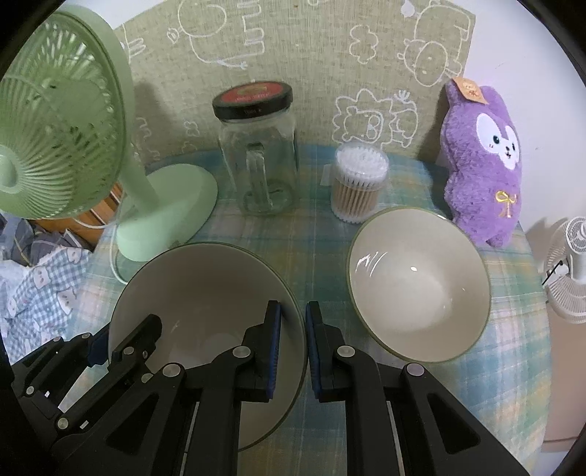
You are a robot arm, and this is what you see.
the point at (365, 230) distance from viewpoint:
16.1 cm.
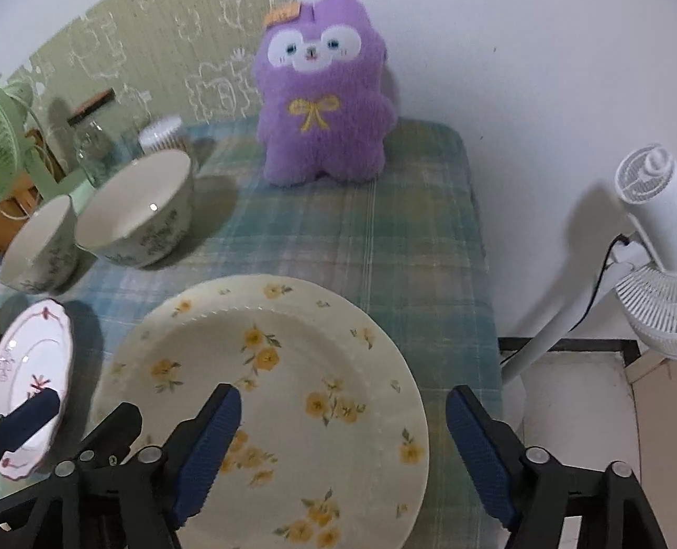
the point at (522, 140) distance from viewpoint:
37.3 cm.
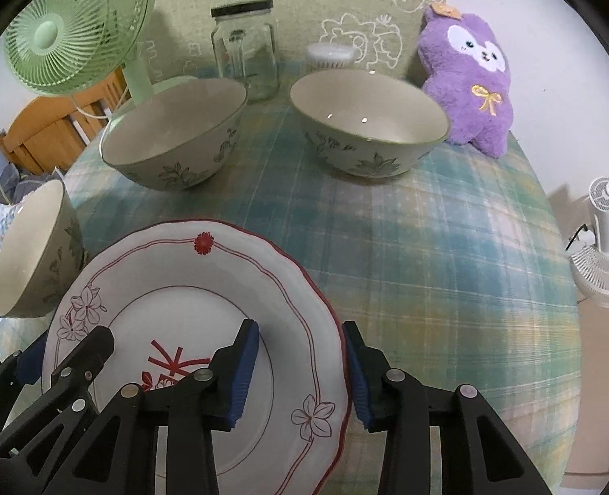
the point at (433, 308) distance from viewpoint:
15.2 cm.
